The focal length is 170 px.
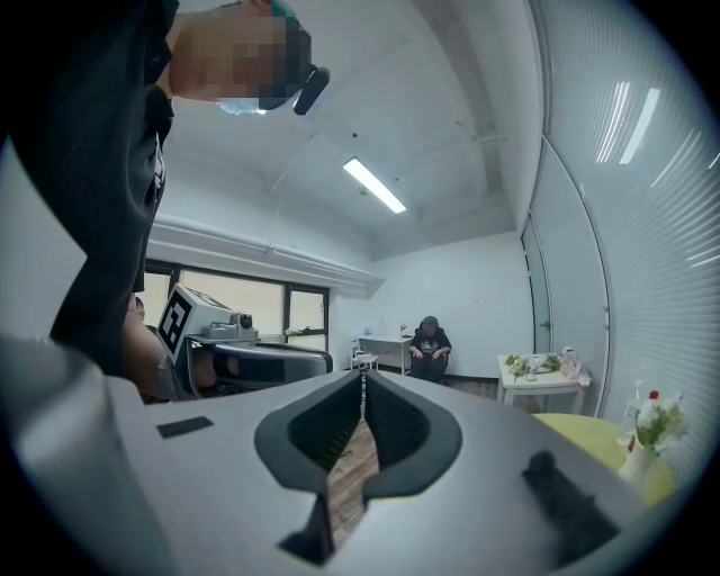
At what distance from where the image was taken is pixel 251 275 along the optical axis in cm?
225.3

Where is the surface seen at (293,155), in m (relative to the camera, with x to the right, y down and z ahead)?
(-0.988, -1.859, 1.966)

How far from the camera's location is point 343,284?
137.80 inches

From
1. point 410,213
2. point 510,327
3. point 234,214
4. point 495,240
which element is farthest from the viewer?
point 410,213

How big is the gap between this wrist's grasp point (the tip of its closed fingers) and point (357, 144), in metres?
2.750

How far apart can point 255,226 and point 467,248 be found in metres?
3.575

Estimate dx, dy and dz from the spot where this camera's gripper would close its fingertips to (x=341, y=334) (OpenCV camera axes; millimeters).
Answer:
(-423, 941, 3275)

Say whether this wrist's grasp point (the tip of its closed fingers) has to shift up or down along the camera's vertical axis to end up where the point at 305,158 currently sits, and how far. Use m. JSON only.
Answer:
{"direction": "up", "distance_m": 1.934}

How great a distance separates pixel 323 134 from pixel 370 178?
82.4 cm

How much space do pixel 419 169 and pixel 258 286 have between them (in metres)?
3.256

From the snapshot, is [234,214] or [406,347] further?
[406,347]

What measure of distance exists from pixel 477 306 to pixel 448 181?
7.464 feet

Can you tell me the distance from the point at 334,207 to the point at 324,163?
3.522 ft

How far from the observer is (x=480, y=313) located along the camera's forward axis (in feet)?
8.357

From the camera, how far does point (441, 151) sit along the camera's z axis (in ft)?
6.488

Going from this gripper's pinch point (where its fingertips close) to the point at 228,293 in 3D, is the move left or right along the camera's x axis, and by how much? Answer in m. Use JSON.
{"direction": "left", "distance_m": 2.028}

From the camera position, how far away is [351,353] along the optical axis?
10.834ft

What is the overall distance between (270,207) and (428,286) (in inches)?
123.58

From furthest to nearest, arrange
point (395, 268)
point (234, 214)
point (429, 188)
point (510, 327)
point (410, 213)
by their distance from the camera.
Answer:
point (395, 268) → point (410, 213) → point (429, 188) → point (510, 327) → point (234, 214)

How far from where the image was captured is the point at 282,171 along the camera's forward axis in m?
2.037

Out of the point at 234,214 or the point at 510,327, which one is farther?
the point at 510,327

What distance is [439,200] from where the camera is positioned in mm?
3108

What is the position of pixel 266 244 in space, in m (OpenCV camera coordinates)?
(-1.195, -0.515, 1.908)

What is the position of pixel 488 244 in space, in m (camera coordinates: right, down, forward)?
(2.247, -0.740, 2.568)

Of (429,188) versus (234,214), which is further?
(429,188)

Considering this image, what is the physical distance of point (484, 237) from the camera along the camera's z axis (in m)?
2.627

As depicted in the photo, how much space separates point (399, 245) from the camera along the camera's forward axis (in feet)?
12.262
